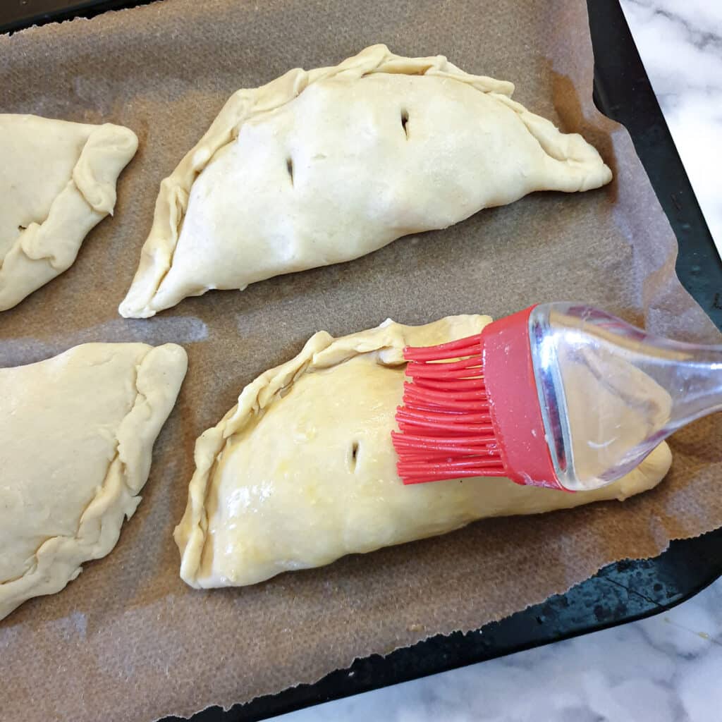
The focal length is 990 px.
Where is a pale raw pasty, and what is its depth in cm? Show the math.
Location: (337, 467)
Endpoints: (189, 492), (665, 445)
Size in pixels = √((665 − 189)² + (492 − 445)²) = 478 px
Physical size ≈ 16.1 cm
Distance = focal length × physical size / size in pixels = 990 × 16.1 / 478 = 33.3 cm
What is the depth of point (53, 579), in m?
0.345
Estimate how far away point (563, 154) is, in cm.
36.4
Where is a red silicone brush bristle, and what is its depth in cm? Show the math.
Location: (446, 415)
Endpoints: (443, 479), (448, 343)
Size in pixels = √((448 − 443)² + (479 − 343)²) = 136 px
Physical size ≈ 4.2 cm
Distance = focal length × physical size / size in pixels = 990 × 4.2 / 136 = 30.6 cm
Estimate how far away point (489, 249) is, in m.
0.372
